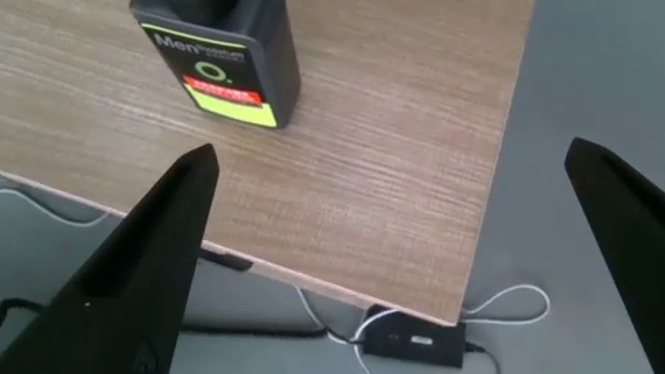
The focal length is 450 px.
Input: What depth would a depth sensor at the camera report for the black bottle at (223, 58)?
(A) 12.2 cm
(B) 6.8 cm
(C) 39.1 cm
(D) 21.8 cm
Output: D
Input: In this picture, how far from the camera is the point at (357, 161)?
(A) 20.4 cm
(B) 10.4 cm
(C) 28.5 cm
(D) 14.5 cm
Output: C
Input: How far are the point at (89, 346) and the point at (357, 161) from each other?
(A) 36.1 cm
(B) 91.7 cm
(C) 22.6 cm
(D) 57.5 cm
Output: C
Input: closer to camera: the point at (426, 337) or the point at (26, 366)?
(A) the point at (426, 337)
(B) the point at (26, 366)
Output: B
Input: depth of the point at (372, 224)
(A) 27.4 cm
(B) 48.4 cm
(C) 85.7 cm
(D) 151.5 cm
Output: A
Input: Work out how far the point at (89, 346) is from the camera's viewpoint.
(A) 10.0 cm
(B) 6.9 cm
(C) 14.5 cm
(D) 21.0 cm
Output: B
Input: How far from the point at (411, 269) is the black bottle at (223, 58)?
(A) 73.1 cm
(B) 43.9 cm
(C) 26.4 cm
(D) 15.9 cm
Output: D
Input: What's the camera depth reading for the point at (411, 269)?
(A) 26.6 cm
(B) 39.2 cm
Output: A
